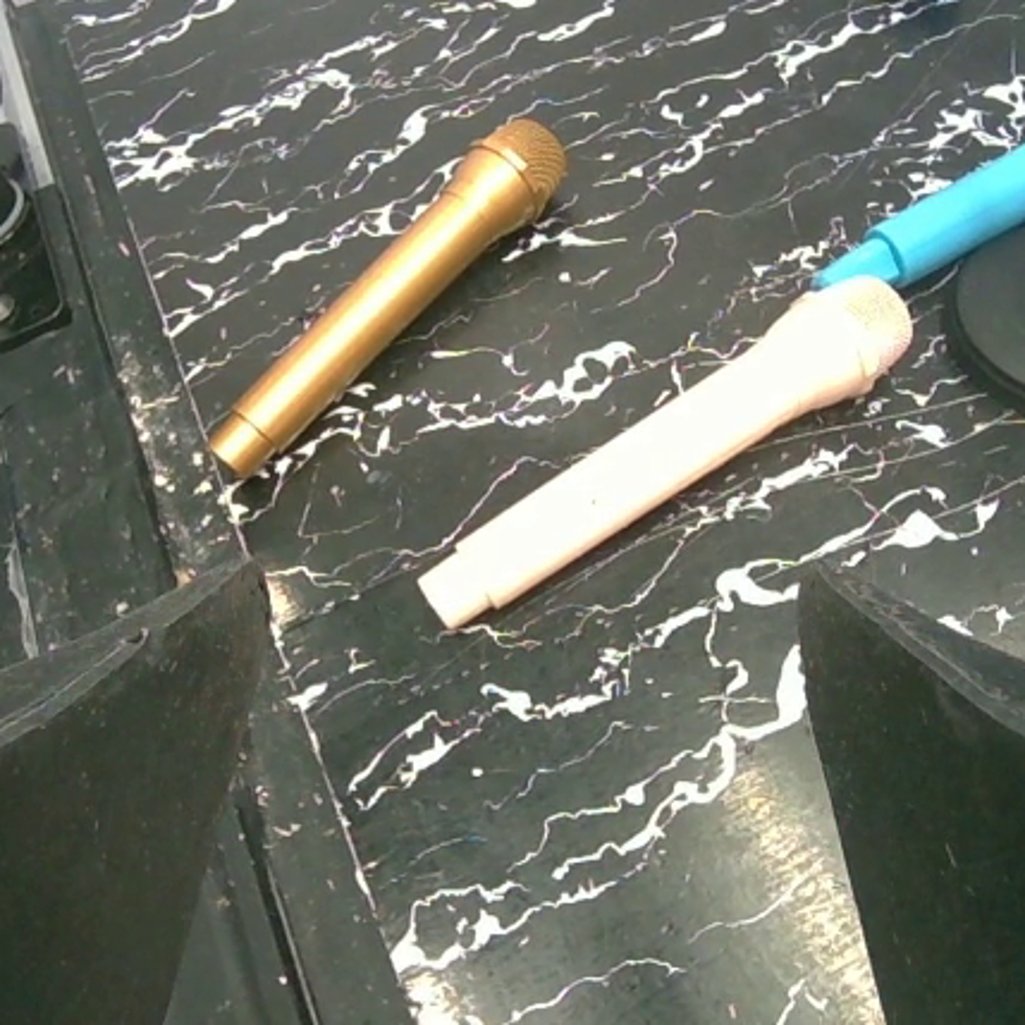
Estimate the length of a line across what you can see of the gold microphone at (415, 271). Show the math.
Actual size ≈ 23.2 cm
Opposite edges: (224, 463), (554, 134)
Size in the image = √((554 - 224)² + (463 - 134)²) = 466 px
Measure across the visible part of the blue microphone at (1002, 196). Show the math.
Actual size ≈ 3.1 cm
Opposite edges: (985, 166), (1019, 223)
Size in the image = √((1019 - 985)² + (223 - 166)²) = 66 px
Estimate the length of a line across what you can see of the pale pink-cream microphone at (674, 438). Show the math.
Actual size ≈ 23.2 cm
Opposite edges: (421, 589), (904, 303)
Size in the image = √((904 - 421)² + (589 - 303)²) = 561 px
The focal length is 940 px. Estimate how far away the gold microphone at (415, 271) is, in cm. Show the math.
Depth = focal length · actual size / size in the image = 940 · 23.2 / 466 = 46.8 cm
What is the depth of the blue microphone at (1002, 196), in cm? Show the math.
Depth = focal length · actual size / size in the image = 940 · 3.1 / 66 = 44.2 cm
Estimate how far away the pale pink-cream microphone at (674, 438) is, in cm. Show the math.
Depth = focal length · actual size / size in the image = 940 · 23.2 / 561 = 38.9 cm
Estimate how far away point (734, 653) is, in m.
0.364
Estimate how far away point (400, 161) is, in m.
0.544
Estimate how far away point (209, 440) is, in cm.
42.9
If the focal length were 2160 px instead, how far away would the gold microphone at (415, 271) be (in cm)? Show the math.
Depth = focal length · actual size / size in the image = 2160 · 23.2 / 466 = 107.5 cm
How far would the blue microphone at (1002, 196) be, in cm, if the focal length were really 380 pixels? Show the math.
Depth = focal length · actual size / size in the image = 380 · 3.1 / 66 = 17.8 cm
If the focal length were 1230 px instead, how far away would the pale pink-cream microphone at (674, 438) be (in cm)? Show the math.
Depth = focal length · actual size / size in the image = 1230 · 23.2 / 561 = 50.9 cm
